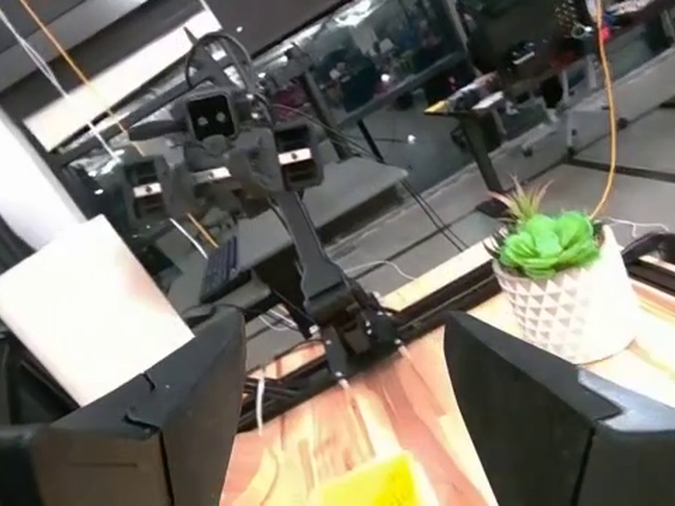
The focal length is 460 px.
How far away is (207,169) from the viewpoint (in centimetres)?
40.8

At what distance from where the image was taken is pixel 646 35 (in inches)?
170.06

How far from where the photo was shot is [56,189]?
3.251m

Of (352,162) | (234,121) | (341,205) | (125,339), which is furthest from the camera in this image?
(352,162)

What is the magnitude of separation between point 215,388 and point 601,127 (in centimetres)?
407.5

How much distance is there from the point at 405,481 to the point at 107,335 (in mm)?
355

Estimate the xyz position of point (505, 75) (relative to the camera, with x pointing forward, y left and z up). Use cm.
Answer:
(239.7, -86.2, 91.8)

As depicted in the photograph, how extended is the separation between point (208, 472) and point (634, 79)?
201.26 inches

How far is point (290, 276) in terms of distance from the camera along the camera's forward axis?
114.5cm

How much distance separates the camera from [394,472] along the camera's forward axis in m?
0.457

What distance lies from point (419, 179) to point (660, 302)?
12.050 ft

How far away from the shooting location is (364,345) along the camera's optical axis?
739mm

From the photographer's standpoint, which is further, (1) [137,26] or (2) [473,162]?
(2) [473,162]

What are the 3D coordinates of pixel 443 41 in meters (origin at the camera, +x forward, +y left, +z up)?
(3.865, -0.884, 1.775)

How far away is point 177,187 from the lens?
0.414 metres

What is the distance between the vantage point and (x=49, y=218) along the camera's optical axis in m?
3.250

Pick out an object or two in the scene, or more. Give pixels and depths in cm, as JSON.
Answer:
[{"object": "white pot", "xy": [560, 280], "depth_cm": 50.9}]

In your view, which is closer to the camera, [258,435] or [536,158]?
[258,435]
